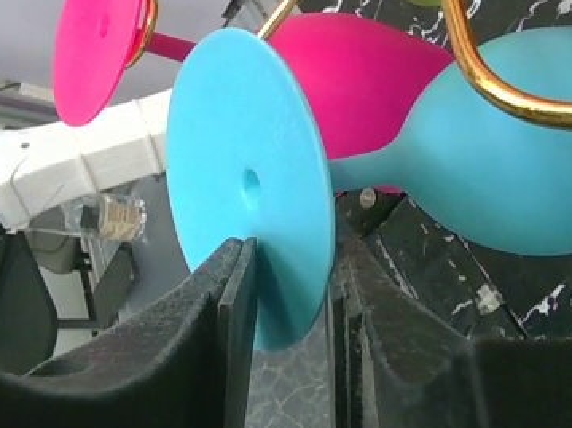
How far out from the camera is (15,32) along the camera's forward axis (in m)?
0.745

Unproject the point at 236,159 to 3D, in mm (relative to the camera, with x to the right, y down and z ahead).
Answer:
(-11, -13, 145)

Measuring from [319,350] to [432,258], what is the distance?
0.525 feet

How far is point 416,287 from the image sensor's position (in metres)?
0.527

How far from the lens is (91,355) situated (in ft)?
0.260

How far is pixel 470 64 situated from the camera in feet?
0.324

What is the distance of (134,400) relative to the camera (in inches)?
1.72

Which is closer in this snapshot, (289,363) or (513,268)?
(513,268)

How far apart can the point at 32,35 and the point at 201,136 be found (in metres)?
0.690

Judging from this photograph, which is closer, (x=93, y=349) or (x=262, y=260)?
(x=93, y=349)

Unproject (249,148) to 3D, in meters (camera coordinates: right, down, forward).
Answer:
(-0.008, -0.015, 0.140)

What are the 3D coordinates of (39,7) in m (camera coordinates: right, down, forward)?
(-0.287, -0.241, 0.731)

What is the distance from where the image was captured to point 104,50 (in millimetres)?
219

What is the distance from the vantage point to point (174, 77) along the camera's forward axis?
0.856 meters

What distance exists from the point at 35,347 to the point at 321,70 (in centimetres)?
119.3

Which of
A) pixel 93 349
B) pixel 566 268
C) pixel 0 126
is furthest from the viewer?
pixel 0 126

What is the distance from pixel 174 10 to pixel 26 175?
39.9 centimetres

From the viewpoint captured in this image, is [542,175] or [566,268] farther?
[566,268]

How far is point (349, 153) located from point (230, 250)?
0.488ft

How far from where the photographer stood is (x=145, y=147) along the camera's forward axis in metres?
0.493

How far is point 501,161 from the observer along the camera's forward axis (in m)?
0.152

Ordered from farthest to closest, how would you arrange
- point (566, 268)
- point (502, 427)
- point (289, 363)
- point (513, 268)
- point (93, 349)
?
point (289, 363) → point (513, 268) → point (566, 268) → point (93, 349) → point (502, 427)

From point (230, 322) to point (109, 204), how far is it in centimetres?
84.3
